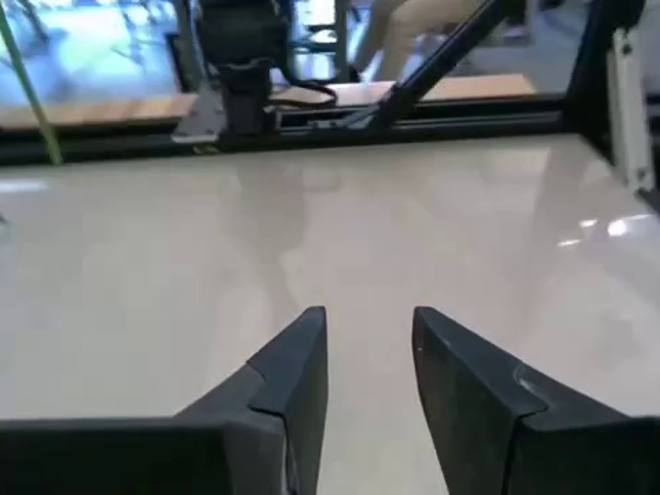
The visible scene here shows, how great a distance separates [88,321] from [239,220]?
14.5 cm

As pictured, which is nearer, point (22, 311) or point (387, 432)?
point (387, 432)

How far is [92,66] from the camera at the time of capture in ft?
10.108

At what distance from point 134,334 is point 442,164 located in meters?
0.325

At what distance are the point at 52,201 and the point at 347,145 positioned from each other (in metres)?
0.304

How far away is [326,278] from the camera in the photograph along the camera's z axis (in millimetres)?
339

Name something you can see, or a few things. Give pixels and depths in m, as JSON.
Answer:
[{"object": "black frame rail", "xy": [299, 127], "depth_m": 0.491}]

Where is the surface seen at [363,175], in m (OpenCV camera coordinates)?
(0.034, -0.072, 0.446)

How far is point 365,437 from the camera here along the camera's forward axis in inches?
9.63

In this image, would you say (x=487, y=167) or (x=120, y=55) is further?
(x=120, y=55)

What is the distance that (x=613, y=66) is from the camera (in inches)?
17.03

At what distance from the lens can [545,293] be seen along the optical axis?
317mm

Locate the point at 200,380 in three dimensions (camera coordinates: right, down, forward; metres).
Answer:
(-0.081, 0.083, 0.277)

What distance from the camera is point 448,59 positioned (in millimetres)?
441

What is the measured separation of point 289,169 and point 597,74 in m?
0.327

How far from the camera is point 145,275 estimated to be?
351mm

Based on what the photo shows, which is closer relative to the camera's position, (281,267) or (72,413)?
(72,413)

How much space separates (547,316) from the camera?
0.988ft
